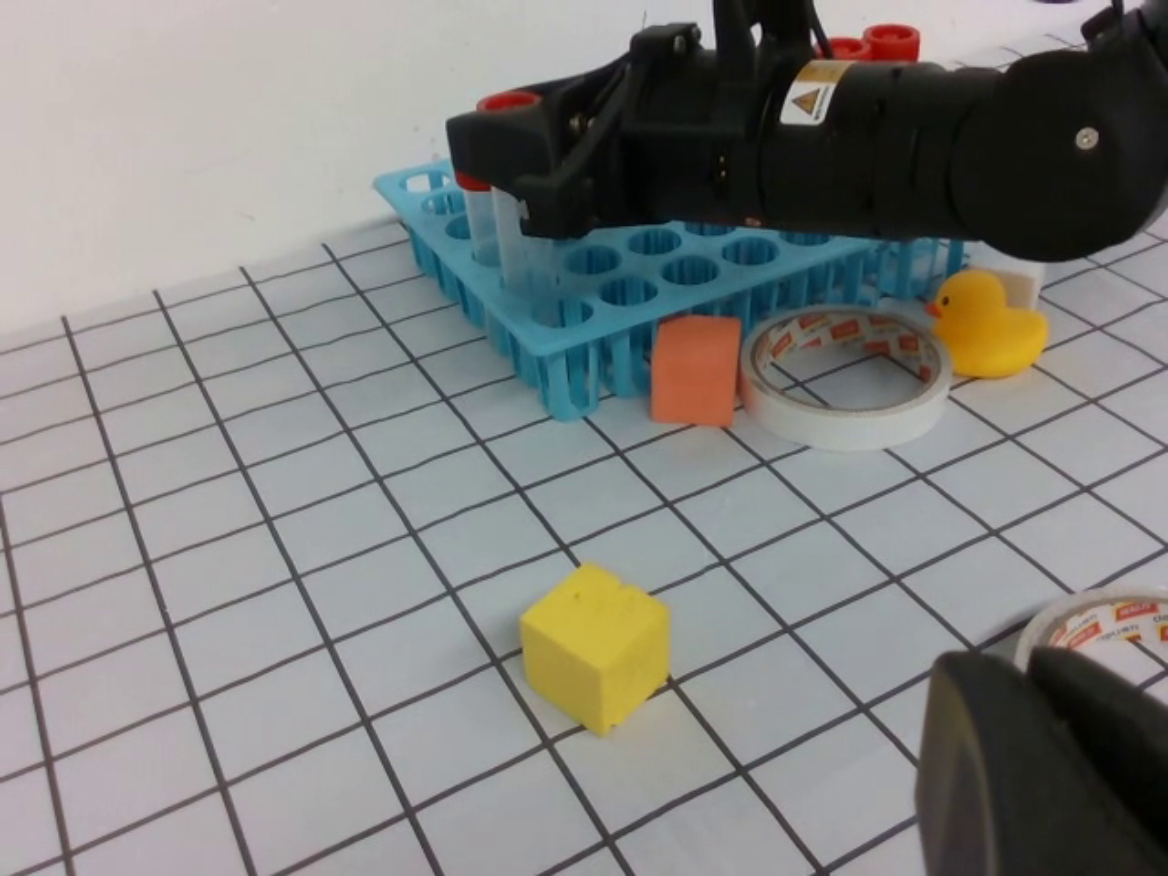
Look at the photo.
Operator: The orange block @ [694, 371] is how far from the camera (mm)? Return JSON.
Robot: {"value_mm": 479}
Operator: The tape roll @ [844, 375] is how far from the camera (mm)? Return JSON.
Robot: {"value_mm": 523}
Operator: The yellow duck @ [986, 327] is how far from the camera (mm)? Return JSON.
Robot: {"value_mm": 504}
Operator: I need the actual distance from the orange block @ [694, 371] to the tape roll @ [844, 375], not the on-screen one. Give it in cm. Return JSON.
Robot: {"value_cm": 8.7}
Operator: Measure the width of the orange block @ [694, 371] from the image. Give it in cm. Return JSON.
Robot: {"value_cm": 3.7}
